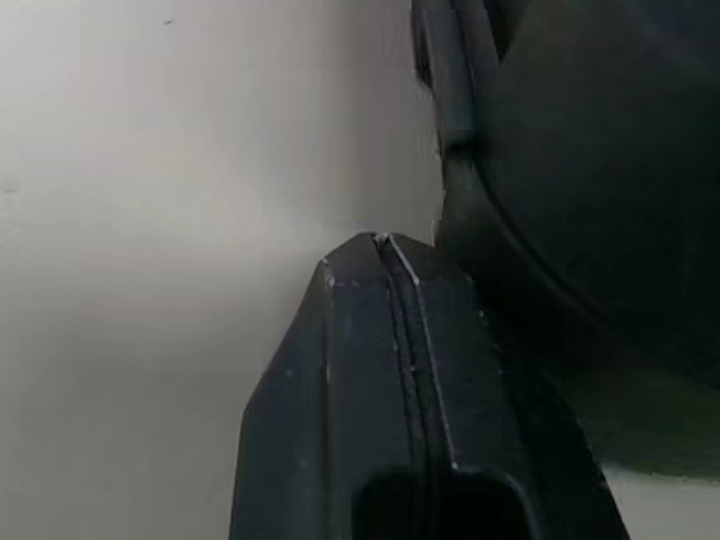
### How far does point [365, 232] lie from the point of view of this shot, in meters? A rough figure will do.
0.10

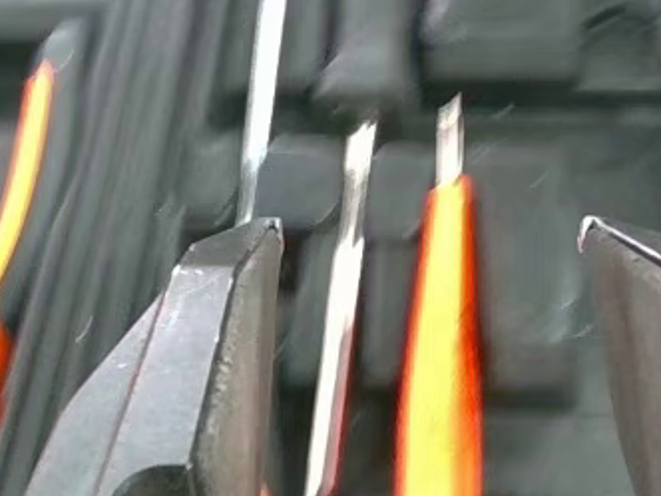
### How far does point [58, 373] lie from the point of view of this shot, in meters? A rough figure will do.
0.15

